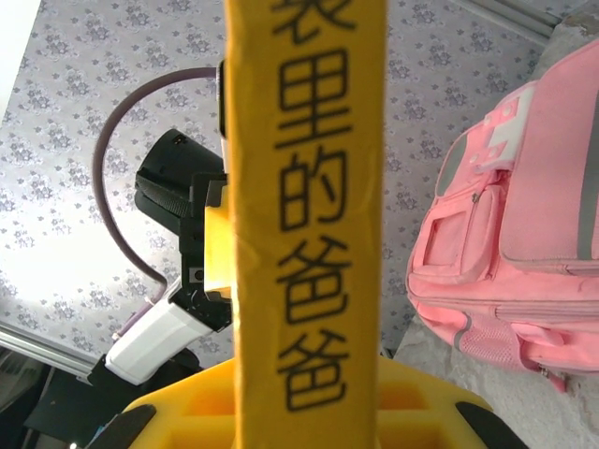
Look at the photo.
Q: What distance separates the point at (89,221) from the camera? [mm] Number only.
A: 755
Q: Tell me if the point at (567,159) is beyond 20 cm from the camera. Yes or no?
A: yes
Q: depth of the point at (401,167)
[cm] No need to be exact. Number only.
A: 75
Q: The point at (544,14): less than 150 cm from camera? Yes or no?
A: yes
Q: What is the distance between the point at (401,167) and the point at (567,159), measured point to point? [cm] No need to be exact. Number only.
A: 45
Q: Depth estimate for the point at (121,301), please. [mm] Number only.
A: 772
